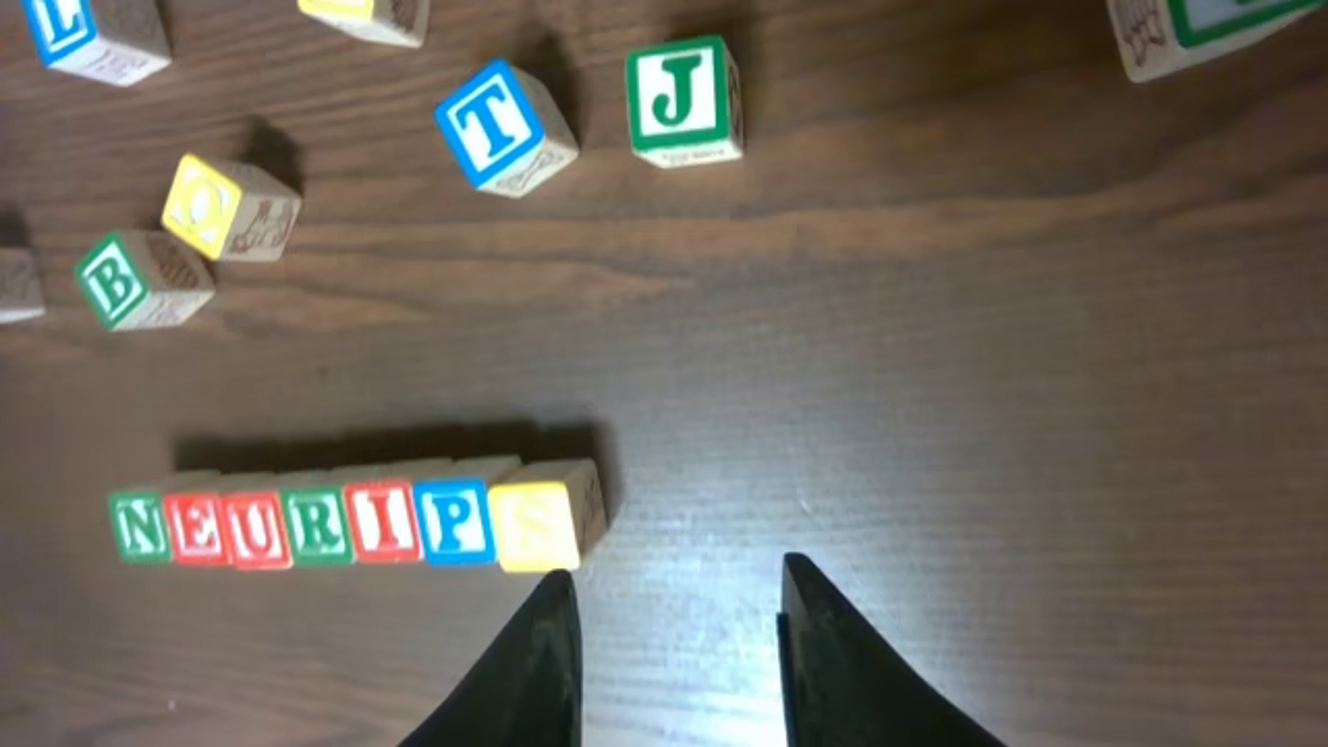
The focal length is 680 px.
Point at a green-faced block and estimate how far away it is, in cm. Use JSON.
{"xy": [312, 505], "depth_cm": 25.3}
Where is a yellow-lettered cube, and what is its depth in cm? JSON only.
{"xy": [546, 501], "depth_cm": 22.6}
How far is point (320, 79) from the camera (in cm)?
26.0
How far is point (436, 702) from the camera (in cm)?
28.9
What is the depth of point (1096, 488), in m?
0.208
